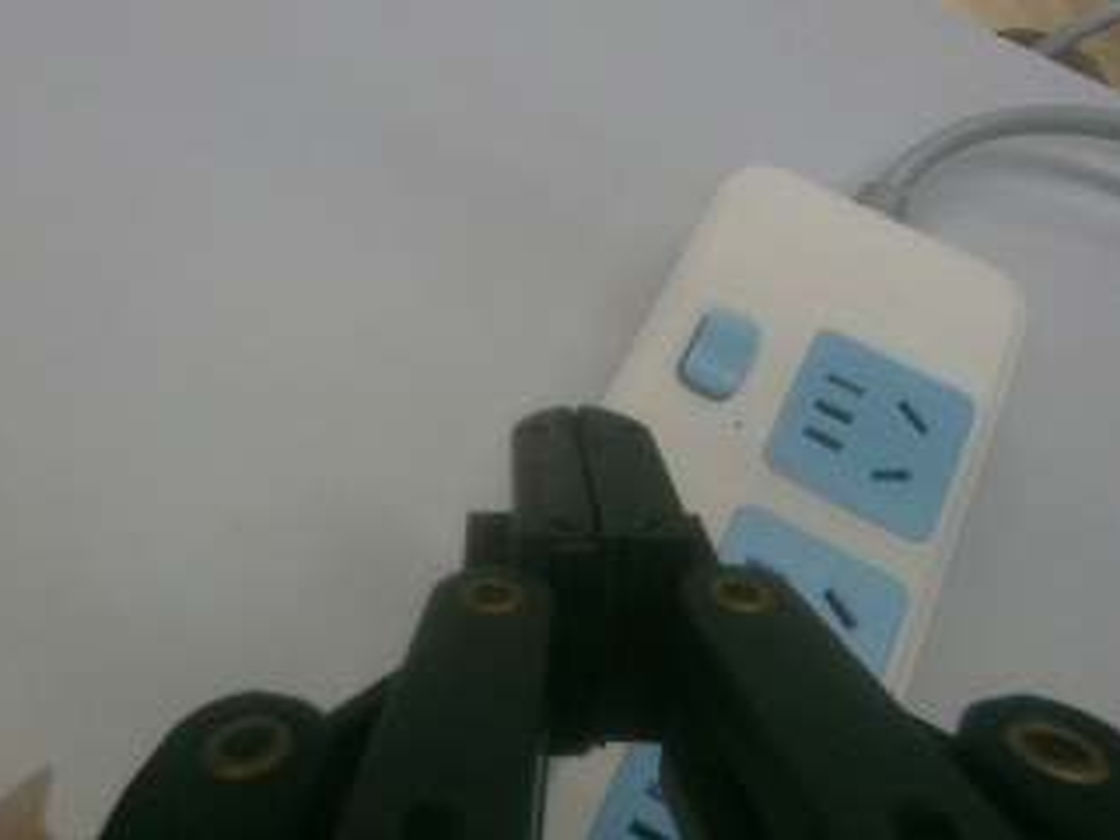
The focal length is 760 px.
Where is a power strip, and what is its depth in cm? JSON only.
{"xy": [813, 376], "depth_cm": 15.3}
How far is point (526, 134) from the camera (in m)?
0.207
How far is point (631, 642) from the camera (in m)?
0.081
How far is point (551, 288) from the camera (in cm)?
19.2
